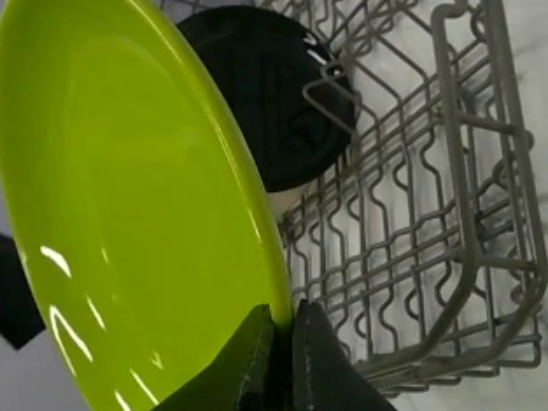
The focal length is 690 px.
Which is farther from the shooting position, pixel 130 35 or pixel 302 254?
pixel 302 254

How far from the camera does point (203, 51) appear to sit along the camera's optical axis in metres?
0.487

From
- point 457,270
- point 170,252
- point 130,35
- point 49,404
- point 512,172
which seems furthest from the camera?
point 49,404

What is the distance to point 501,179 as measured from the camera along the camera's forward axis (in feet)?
1.142

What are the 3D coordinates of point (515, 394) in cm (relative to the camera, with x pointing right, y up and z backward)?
(11.6, -9.0, -32.1)

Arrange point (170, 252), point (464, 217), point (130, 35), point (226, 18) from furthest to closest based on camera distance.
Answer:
point (226, 18) > point (464, 217) > point (170, 252) > point (130, 35)

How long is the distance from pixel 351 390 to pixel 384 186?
0.355 meters

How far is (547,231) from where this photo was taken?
31.9cm

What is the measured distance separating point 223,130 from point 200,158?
4.2 cm

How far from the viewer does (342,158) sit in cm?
49.3

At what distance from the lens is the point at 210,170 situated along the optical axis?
170mm

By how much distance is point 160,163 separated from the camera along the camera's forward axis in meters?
0.191

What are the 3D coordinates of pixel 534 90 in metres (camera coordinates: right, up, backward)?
(0.131, 0.058, -0.341)

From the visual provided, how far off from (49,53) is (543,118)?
234mm

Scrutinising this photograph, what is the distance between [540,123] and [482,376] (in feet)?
0.418

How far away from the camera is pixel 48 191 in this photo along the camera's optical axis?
0.237 meters

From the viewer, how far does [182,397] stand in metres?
0.092

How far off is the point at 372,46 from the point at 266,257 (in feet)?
1.206

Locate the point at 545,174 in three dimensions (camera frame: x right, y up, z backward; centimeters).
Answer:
(13.1, 1.5, -32.6)

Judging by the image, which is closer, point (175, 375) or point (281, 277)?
point (281, 277)

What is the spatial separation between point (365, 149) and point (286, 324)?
350mm

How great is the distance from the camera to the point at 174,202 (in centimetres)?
19.2

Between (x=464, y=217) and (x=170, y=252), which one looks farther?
(x=464, y=217)
